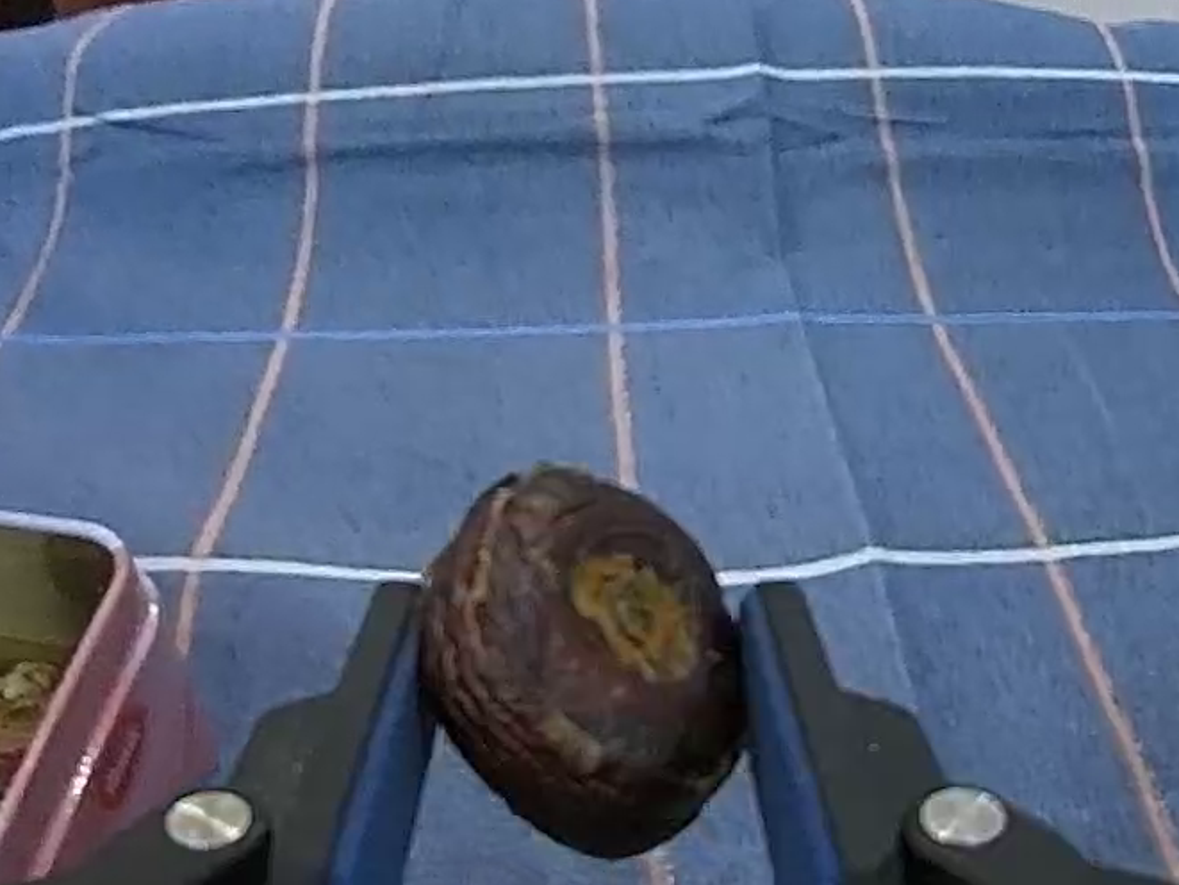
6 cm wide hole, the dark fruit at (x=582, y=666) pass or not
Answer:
yes
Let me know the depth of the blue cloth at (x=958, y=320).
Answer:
I'd say 29.2 cm.
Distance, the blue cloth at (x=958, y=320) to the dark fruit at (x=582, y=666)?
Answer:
22.1 cm
